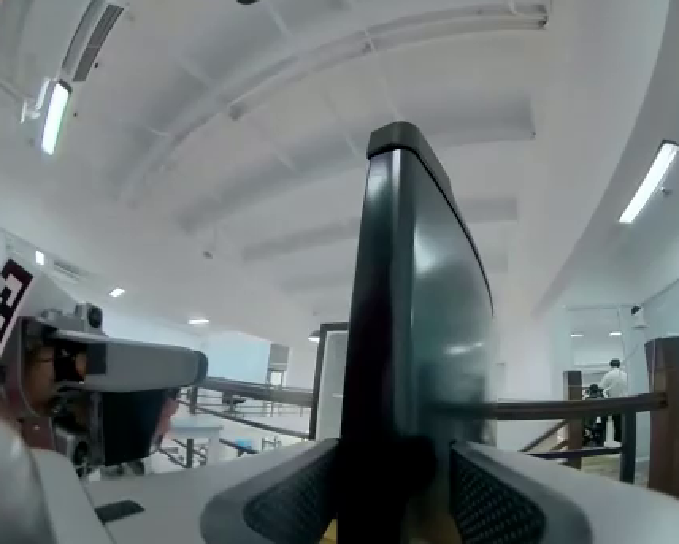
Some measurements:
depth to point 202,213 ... 4111 millimeters
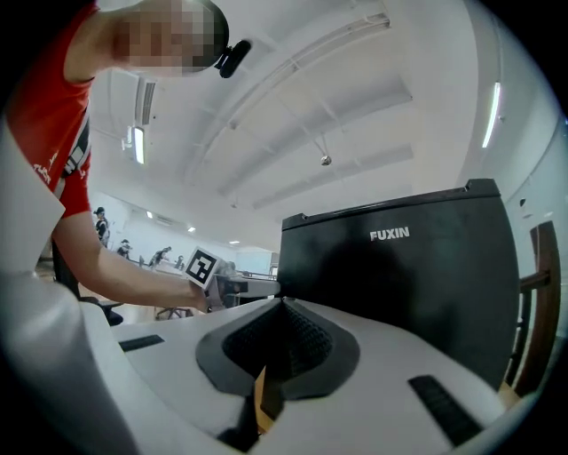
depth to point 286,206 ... 5090 millimeters
